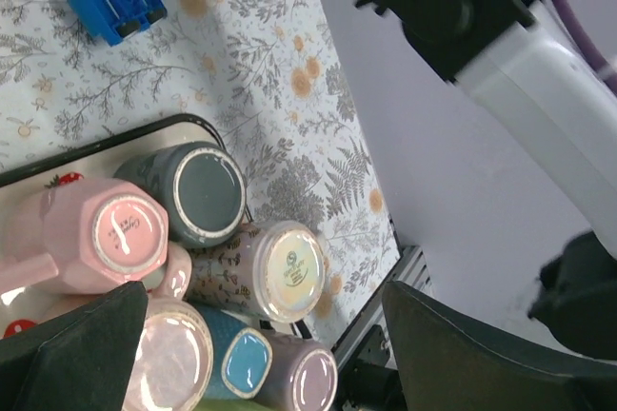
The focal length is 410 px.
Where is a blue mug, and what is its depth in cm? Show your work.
Pixel: (244, 352)
Opposite edges: (232, 316), (240, 398)
Apparent span = sqrt((240 - 232)^2 + (398 - 316)^2) = 82 px
Actual span ≈ 6.3 cm
Distance from the camera = focal length * actual span / apparent span = 410 * 6.3 / 82 = 31.5 cm
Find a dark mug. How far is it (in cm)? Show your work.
Pixel: (188, 175)
Opposite edges: (158, 150), (233, 234)
Apparent span = sqrt((233 - 158)^2 + (234 - 150)^2) = 113 px
Actual span ≈ 8.8 cm
Distance from the camera = focal length * actual span / apparent span = 410 * 8.8 / 113 = 31.9 cm
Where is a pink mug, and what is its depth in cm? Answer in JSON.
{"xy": [87, 228], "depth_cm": 23.0}
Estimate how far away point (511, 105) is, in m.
0.262
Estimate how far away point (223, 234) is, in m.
0.329
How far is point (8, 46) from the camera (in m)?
0.305
